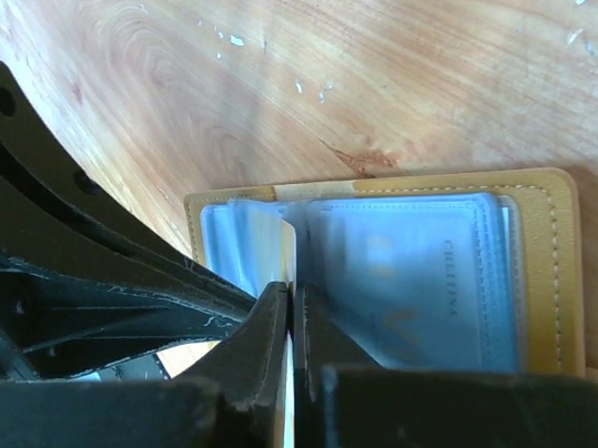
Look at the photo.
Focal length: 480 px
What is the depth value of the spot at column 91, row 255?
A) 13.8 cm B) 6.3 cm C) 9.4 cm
A) 13.8 cm
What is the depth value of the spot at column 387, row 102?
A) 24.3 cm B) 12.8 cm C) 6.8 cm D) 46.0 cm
B) 12.8 cm
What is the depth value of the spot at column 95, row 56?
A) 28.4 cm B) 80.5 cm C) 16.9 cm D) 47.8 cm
A) 28.4 cm
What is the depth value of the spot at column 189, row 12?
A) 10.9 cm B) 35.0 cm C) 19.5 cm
C) 19.5 cm
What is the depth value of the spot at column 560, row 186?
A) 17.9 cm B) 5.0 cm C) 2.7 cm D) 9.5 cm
D) 9.5 cm
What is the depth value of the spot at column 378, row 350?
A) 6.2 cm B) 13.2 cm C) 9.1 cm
B) 13.2 cm
